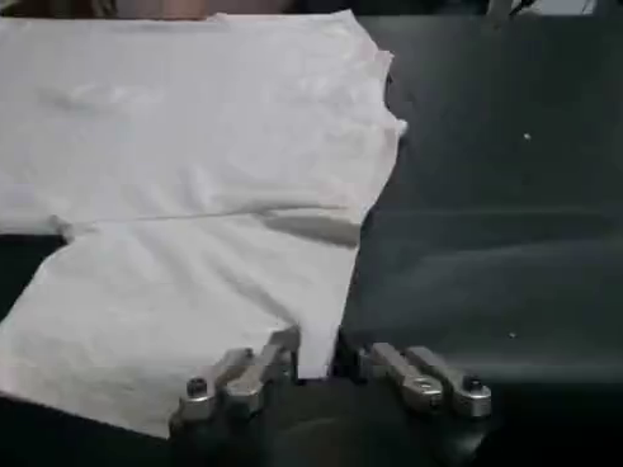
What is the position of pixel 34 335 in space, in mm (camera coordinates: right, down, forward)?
(-156, 57, 226)

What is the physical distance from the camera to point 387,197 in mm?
326

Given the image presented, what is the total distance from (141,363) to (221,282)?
6.6 cm

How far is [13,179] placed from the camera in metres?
0.335

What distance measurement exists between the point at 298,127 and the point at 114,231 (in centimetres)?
19.2

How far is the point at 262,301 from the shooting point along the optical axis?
9.85 inches

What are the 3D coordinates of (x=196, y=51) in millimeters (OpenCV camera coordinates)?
(-146, -229, 518)

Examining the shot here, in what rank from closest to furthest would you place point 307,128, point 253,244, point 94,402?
point 94,402 < point 253,244 < point 307,128

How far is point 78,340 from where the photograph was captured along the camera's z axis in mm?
225

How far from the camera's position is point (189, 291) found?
10.05 inches

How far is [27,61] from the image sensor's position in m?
0.497

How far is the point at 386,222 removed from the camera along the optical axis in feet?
1.003

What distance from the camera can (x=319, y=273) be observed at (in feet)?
0.879

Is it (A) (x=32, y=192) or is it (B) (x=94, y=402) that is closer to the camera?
(B) (x=94, y=402)

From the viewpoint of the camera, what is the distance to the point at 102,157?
1.177ft

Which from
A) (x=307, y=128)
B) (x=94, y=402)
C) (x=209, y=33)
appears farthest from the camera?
(x=209, y=33)

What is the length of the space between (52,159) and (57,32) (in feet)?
1.055

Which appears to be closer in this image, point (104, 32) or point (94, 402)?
point (94, 402)

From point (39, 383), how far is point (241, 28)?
1.688 ft

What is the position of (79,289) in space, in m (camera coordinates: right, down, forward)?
(-0.145, 0.035, 0.253)

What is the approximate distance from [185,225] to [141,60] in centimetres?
31.1

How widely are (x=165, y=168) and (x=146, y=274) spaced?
11.9 centimetres
